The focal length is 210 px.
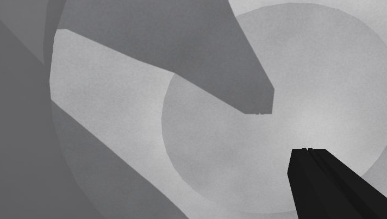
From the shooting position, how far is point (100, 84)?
89 millimetres

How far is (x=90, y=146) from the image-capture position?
10.0 cm

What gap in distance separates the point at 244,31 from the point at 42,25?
0.083 metres

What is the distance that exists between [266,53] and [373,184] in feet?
0.307

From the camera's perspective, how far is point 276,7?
0.080 metres

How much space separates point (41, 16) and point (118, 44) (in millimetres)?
38

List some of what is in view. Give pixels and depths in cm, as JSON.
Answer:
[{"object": "plate", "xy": [242, 92], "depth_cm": 9.5}]

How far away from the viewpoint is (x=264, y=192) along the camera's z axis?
119mm

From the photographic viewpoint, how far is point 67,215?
14.1 cm

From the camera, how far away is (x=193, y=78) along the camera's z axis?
94mm

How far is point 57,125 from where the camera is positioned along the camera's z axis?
0.094 m

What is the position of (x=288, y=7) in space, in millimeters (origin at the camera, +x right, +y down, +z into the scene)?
(37, -39, 79)

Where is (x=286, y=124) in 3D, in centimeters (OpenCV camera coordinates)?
(4.5, 0.7, 10.1)

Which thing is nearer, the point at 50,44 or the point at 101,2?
the point at 101,2

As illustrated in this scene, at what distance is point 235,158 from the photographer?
111 millimetres
